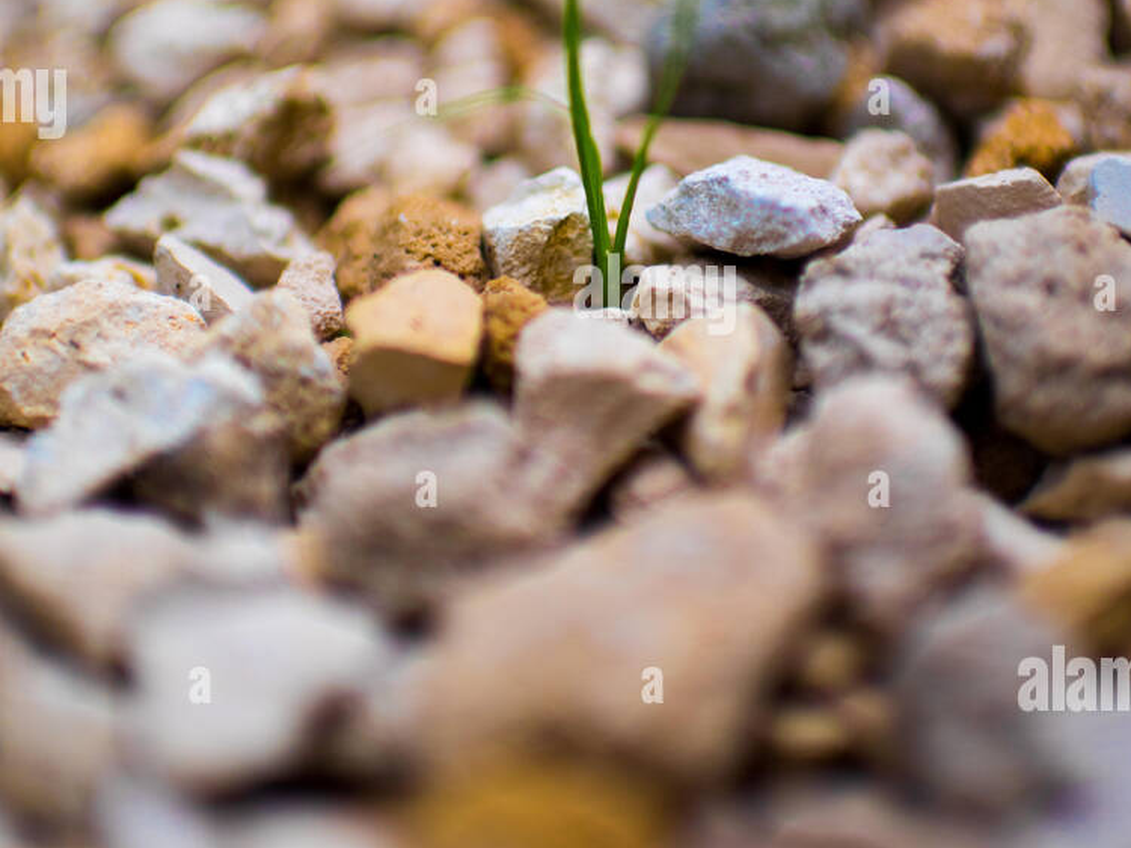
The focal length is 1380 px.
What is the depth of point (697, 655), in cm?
12.1
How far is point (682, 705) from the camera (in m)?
0.118
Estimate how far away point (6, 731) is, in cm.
12.6
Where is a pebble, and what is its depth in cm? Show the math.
Pixel: (628, 639)
Opposite edges: (404, 714), (816, 575)
Size in the image = √((816 − 404)² + (714 − 575)²) = 435 px
Actual size ≈ 3.8 cm
Distance = focal length × actual size ÷ size in the image = 1380 × 3.8 ÷ 435 = 12.1 cm
